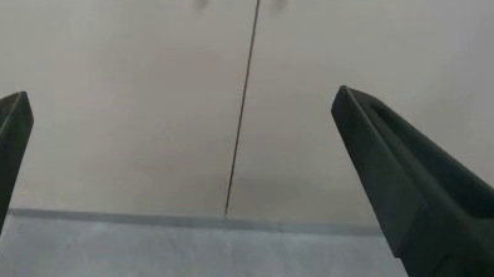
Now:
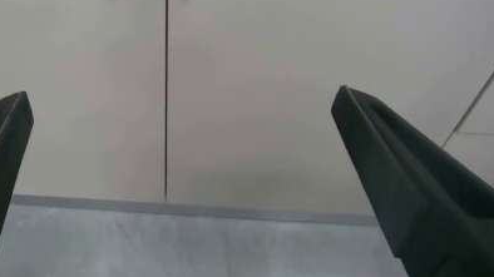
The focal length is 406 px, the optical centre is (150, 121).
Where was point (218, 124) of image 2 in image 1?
[293, 138]
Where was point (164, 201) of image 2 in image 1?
[224, 216]
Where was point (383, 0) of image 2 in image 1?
[487, 9]
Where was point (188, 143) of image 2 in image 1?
[258, 158]
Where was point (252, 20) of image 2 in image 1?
[345, 32]
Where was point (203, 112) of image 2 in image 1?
[279, 126]
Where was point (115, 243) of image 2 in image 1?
[170, 260]
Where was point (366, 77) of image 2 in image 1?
[456, 88]
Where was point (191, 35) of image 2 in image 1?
[278, 48]
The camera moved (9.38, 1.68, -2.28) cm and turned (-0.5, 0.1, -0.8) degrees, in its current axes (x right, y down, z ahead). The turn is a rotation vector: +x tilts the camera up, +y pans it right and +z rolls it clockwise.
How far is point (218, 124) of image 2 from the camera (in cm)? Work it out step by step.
Same point in image 1: (293, 138)
Lens distortion: small
Corrected for the turn = (293, 138) rotated by (0.5, -0.1, 0.8) degrees = (292, 136)
Disparity in x = 292 - 218 = 74 px
Pixels from centre = 292 - 150 = 142 px
Depth = (focal length * move right - pixels from centre * move ahead) / disparity = (406 * 9.38 - 142 * (-2.28)) / 74 = (3808.28 - (-323.76)) / 74 = 4132.04 / 74 = 55.8 cm
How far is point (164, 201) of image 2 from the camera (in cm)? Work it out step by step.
Same point in image 1: (224, 216)
Lens distortion: small
Corrected for the turn = (224, 216) rotated by (0.5, -0.1, 0.8) degrees = (222, 213)
Disparity in x = 222 - 164 = 58 px
Pixels from centre = 222 - 150 = 72 px
Depth = (focal length * move right - pixels from centre * move ahead) / disparity = (406 * 9.38 - 72 * (-2.28)) / 58 = (3808.28 - (-164.16)) / 58 = 3972.44 / 58 = 68.5 cm
